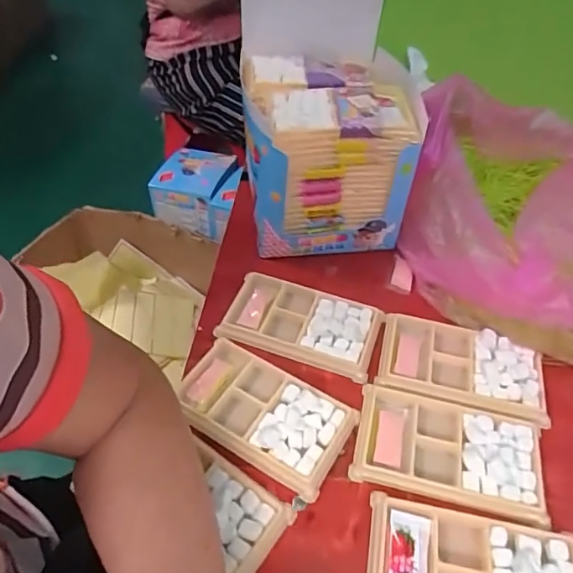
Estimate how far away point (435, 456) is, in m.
0.367
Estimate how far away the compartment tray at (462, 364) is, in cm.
42.8
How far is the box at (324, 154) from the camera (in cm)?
52.2
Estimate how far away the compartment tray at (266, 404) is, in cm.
39.2
